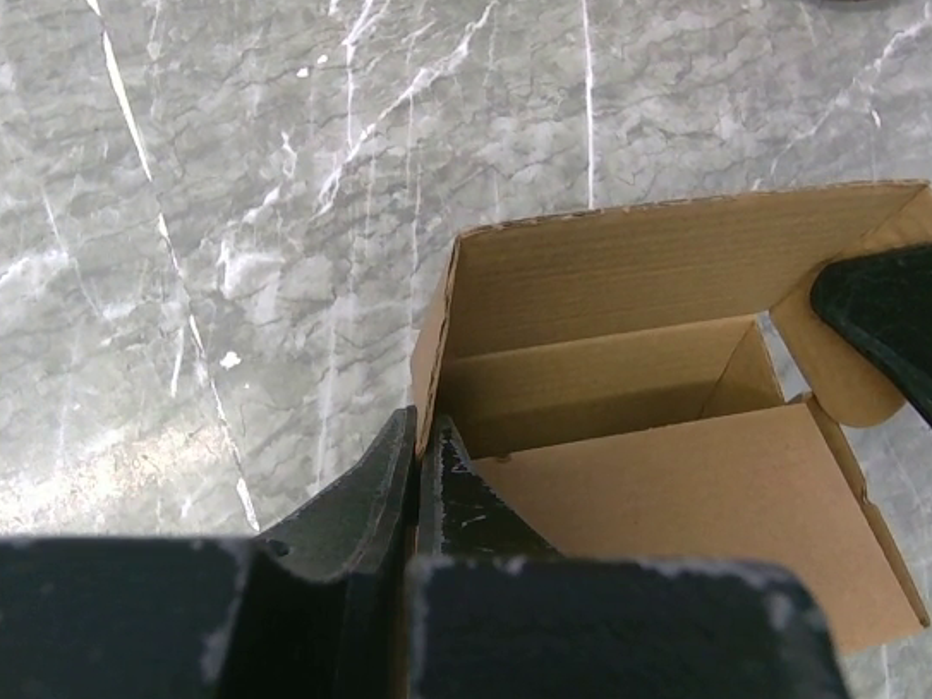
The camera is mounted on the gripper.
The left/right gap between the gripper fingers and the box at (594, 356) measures four centimetres right.
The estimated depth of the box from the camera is eighteen centimetres.
